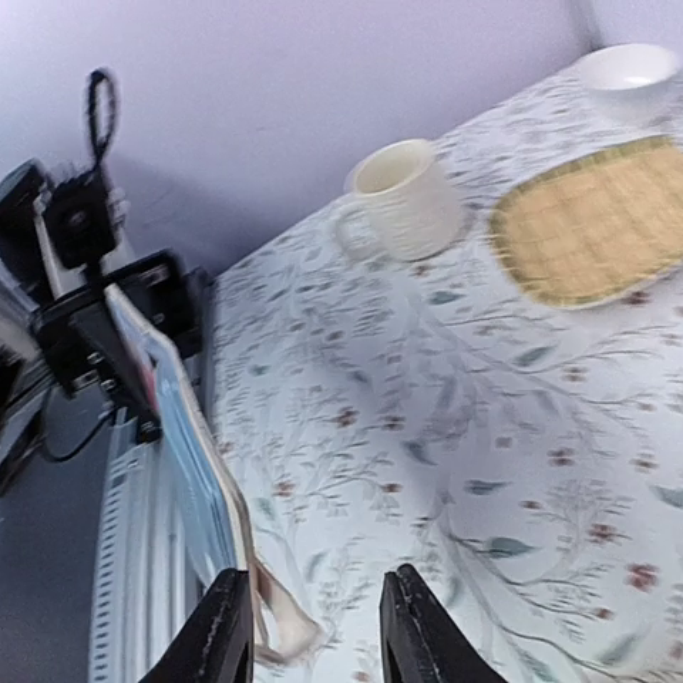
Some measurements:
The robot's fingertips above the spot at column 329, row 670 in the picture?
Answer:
Yes.
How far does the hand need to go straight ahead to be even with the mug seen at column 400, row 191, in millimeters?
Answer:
For the fingertips to be even with the mug seen at column 400, row 191, the arm must advance 373 millimeters.
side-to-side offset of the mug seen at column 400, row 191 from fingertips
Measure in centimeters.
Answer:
In the left-right direction, the mug seen at column 400, row 191 is displaced from the claw by 8.2 centimeters right.
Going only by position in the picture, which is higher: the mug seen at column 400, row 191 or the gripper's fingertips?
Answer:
The mug seen at column 400, row 191 is higher in the picture.
